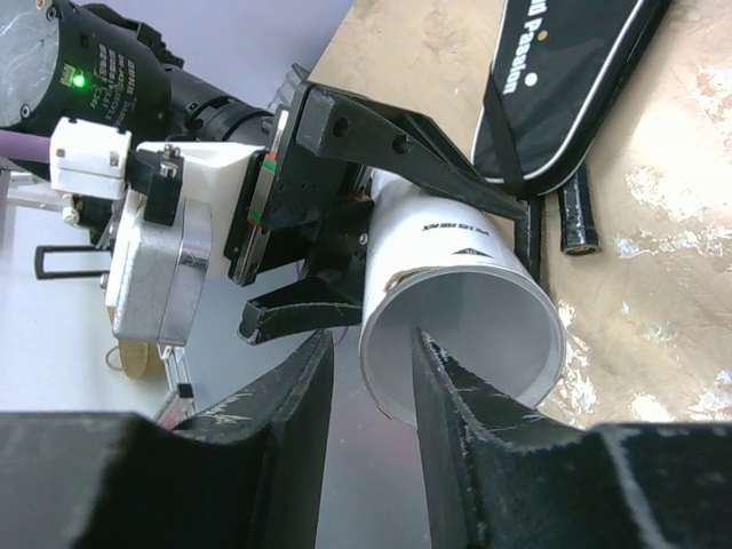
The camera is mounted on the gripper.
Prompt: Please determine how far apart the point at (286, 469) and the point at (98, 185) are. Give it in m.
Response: 0.10 metres

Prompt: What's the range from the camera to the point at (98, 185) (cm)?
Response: 13 centimetres

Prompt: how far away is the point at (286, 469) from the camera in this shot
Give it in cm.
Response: 7 centimetres

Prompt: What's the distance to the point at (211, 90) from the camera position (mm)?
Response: 230 millimetres

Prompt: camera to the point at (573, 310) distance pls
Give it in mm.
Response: 372 millimetres

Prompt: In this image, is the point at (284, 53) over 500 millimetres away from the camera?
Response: Yes

